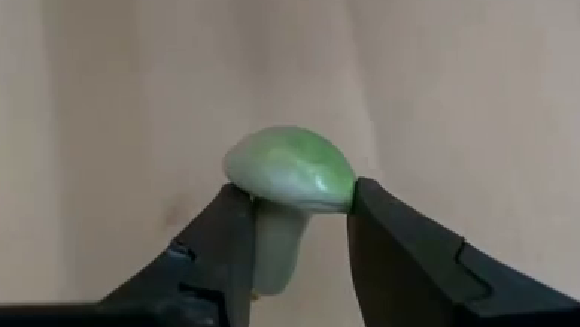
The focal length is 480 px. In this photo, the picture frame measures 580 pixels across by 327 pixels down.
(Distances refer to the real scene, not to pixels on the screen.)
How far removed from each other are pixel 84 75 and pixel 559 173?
0.704 feet

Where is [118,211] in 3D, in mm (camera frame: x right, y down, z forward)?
(-77, 21, 211)

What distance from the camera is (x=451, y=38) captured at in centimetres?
21.9

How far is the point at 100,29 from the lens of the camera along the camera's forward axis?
222 mm

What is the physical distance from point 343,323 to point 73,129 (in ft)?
0.482

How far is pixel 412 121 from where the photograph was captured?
0.214 m

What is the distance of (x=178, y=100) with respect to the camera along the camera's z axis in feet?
0.713

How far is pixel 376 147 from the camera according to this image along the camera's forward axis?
0.700 feet

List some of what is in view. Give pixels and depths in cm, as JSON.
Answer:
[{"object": "pale stem", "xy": [278, 250], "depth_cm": 11.5}, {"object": "cap", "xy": [312, 175], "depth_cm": 10.4}]

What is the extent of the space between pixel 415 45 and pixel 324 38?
0.133 ft

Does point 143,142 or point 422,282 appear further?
point 143,142

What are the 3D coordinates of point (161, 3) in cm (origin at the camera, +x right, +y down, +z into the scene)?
(-6.2, -7.7, 22.4)

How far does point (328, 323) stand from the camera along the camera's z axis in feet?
0.672

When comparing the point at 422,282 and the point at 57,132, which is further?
the point at 57,132

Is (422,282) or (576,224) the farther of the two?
(576,224)

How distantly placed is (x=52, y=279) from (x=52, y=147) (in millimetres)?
60

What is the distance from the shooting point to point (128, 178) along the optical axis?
0.699 feet

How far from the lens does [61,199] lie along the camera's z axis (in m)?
0.213
